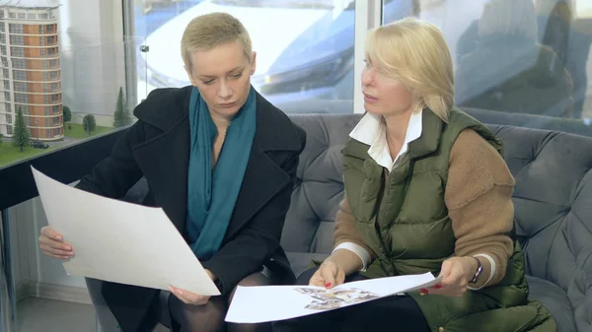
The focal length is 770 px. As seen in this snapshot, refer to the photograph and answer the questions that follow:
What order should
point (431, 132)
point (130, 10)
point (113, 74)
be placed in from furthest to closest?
1. point (130, 10)
2. point (113, 74)
3. point (431, 132)

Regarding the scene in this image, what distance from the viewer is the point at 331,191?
8.21 feet

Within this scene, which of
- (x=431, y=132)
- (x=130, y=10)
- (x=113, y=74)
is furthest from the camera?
(x=130, y=10)

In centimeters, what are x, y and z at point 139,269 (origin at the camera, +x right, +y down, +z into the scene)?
(-34, 23, 169)

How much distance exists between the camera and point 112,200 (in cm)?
159

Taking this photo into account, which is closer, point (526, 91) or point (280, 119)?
point (280, 119)

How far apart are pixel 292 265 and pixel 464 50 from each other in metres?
1.07

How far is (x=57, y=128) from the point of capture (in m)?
2.23

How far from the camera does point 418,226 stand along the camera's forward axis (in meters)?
1.80

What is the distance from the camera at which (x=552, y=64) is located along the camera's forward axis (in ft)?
8.88

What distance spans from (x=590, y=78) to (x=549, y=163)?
547 millimetres

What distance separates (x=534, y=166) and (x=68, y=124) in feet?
4.60

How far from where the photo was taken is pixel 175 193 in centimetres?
194

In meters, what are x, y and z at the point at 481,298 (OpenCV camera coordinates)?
(0.42, 0.30, 1.75)

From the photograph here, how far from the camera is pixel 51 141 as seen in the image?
7.25 ft

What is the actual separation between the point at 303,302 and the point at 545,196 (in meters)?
1.07

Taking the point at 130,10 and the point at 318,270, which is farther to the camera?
the point at 130,10

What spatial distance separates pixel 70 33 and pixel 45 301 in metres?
1.05

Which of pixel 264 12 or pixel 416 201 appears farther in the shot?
pixel 264 12

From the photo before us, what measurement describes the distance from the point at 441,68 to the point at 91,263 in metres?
0.93

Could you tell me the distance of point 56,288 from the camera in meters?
3.01

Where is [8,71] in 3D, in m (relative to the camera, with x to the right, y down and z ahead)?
(-0.79, -0.26, 2.10)

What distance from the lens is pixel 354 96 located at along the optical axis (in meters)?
2.90
